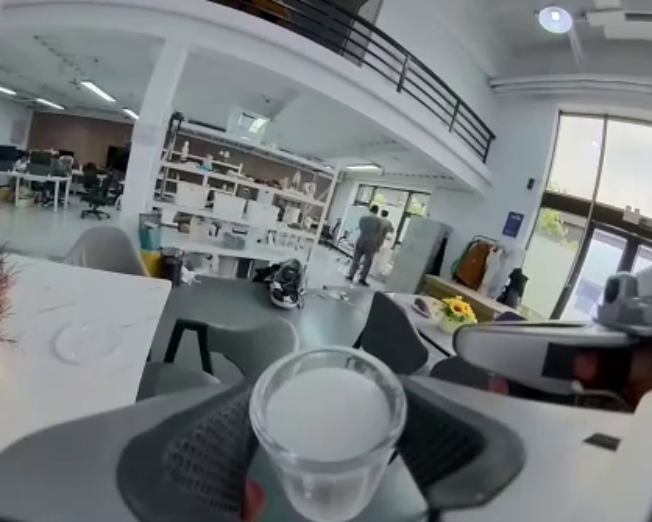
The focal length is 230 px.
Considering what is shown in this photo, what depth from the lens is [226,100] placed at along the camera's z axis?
3.445 metres

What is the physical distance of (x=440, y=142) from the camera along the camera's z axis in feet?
10.178

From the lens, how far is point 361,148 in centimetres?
450.7

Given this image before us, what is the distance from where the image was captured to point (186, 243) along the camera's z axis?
2.345m

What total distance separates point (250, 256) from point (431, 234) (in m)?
3.515

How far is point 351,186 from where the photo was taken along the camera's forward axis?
6095mm

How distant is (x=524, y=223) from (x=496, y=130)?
188.1 centimetres

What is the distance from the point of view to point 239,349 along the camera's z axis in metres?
0.757

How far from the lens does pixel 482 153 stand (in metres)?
3.709

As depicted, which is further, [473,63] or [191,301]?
[473,63]

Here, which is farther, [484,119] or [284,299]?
[484,119]

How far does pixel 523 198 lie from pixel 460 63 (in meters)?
2.481

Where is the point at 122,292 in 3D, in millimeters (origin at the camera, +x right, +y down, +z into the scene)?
(-610, 93, 573)

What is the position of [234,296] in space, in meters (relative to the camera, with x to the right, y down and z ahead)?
(-0.936, 0.369, 2.312)

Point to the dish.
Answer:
[83,343]

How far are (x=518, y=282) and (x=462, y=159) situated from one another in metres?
2.217

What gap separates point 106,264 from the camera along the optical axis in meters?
0.848

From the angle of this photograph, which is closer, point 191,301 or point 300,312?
point 191,301

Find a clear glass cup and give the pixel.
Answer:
(326, 432)
